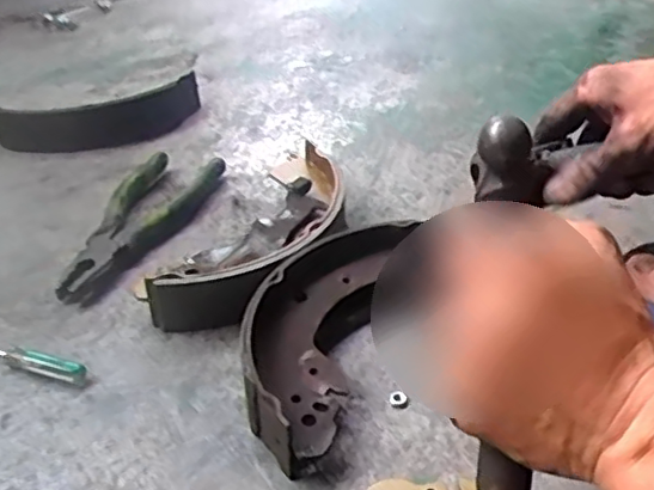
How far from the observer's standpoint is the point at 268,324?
458 mm

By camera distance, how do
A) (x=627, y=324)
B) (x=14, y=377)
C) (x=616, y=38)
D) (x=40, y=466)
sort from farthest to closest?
(x=616, y=38)
(x=14, y=377)
(x=40, y=466)
(x=627, y=324)

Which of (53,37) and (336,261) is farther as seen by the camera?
(53,37)

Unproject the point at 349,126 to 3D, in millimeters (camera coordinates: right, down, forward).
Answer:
(22, -117, 727)

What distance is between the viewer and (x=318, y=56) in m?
0.923

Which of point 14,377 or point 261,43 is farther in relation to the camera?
point 261,43

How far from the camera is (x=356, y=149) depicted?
686 mm

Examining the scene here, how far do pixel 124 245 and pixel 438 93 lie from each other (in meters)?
0.410

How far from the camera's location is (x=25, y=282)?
51.6cm

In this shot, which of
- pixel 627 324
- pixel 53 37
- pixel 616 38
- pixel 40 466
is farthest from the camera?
pixel 53 37

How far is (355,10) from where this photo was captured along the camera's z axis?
112.6 centimetres

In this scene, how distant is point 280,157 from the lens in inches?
27.18

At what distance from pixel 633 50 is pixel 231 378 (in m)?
0.712

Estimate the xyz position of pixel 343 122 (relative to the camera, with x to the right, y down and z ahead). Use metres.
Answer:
(0.017, -0.122, 0.736)

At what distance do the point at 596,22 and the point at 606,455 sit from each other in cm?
81.5

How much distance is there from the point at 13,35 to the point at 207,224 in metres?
0.730

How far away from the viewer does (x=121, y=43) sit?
3.505 ft

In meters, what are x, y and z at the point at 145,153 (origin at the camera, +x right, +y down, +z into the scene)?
(-0.168, -0.085, 0.691)

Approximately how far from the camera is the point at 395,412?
0.431 m

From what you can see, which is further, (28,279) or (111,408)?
(28,279)

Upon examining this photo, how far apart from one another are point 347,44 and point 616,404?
739mm

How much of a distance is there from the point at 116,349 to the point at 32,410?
0.061 m

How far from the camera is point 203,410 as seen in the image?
42.7cm
